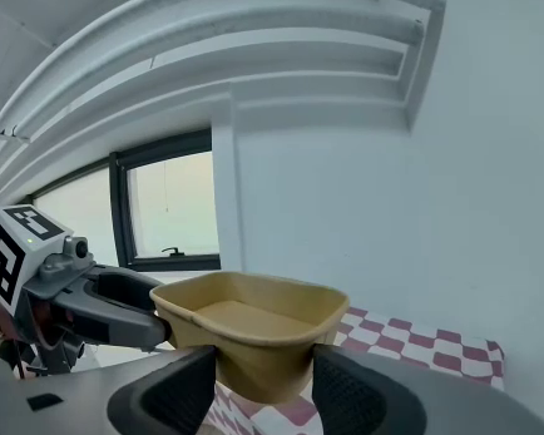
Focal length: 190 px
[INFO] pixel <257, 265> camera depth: 940 mm
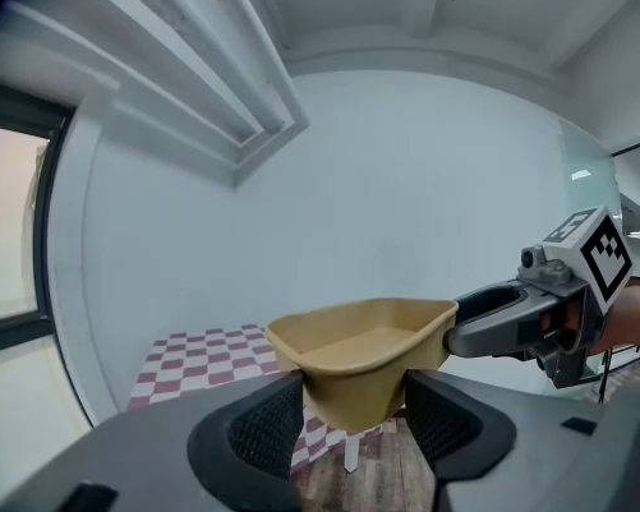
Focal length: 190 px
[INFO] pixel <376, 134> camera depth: 1040 mm
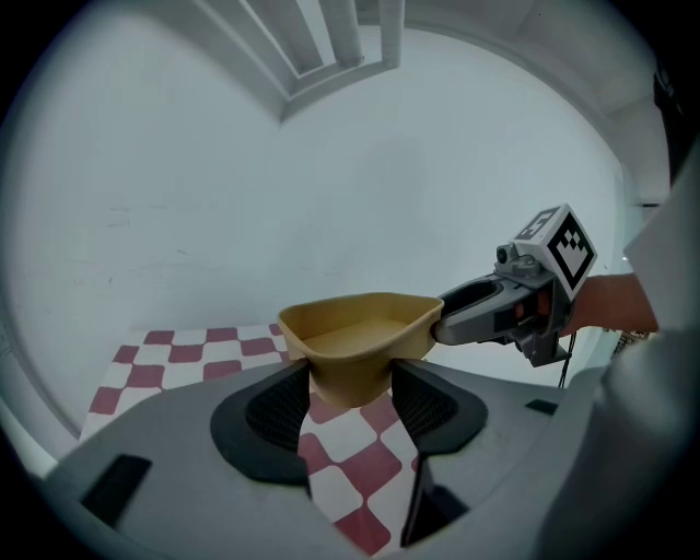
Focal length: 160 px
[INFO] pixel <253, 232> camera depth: 702 mm
